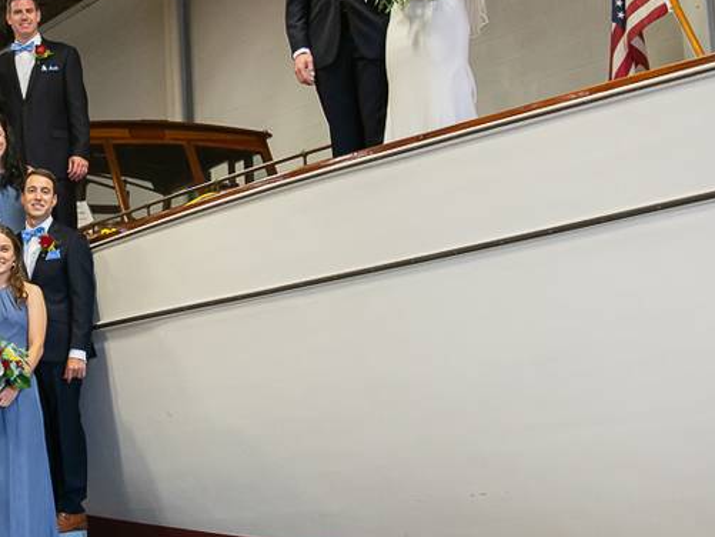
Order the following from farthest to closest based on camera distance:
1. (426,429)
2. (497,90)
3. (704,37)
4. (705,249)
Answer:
(497,90) > (704,37) > (426,429) > (705,249)

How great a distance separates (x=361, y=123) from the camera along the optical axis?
4.54 m

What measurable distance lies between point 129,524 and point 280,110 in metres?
6.34

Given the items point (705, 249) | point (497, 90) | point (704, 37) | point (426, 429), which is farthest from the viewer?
point (497, 90)

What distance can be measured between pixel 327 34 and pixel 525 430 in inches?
63.6

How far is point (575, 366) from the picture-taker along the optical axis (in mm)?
3486

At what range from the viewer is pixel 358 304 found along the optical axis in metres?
4.00

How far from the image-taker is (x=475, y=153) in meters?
3.69

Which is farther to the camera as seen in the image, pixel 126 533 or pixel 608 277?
pixel 126 533

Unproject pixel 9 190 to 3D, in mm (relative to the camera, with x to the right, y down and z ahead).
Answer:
(-1323, -295, 4867)

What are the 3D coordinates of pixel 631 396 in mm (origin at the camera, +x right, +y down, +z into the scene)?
(704, 327, 3397)

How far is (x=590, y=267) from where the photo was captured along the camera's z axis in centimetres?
345

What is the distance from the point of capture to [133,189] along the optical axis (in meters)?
6.60

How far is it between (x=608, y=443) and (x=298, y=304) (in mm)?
1168

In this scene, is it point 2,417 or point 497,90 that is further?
point 497,90

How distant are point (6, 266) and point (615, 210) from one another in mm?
2239

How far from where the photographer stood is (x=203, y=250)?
456 cm

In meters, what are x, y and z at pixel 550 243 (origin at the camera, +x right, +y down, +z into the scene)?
(0.52, -0.07, 3.53)

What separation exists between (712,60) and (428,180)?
909 mm

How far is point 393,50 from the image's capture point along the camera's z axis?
4.27m

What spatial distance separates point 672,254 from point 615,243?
6.2 inches

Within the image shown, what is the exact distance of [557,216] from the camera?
3.52m

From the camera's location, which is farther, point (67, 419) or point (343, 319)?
point (67, 419)
